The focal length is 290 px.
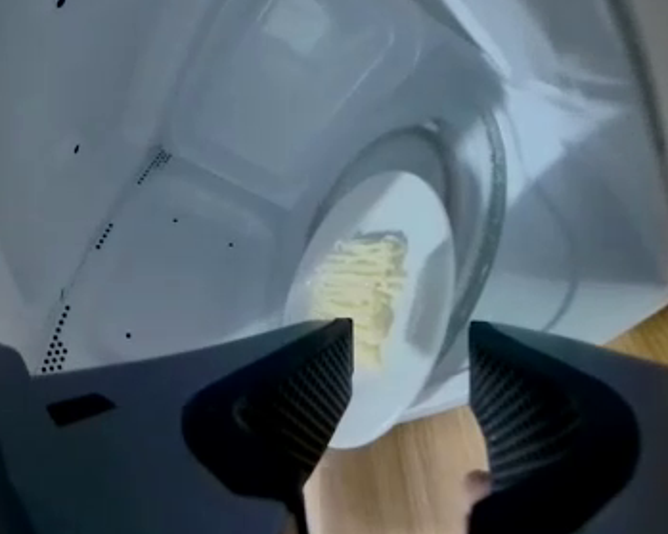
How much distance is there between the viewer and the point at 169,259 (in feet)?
0.845

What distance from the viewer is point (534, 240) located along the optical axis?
94mm

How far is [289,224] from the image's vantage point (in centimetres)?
30.6

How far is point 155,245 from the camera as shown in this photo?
10.00 inches

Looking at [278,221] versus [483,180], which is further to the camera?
[278,221]

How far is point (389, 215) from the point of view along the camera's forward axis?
17.2 centimetres

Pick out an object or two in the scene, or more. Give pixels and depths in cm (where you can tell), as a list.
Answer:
- glass turntable (490, 200)
- white plate (418, 278): 13.8 cm

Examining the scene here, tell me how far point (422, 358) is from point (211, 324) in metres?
0.194

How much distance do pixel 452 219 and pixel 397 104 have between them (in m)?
0.130

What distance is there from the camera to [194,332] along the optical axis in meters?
0.246

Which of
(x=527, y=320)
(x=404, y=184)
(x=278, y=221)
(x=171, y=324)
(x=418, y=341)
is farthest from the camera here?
(x=278, y=221)

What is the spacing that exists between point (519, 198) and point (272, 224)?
0.251m

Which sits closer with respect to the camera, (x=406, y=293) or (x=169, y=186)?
(x=406, y=293)

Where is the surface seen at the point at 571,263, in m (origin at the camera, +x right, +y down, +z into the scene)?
(0.087, 0.004, 0.086)

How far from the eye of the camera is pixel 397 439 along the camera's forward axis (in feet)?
0.597

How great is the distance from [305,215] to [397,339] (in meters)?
0.179

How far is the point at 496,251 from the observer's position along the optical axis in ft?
0.349

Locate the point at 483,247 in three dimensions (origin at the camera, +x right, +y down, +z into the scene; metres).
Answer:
(0.062, -0.006, 0.111)
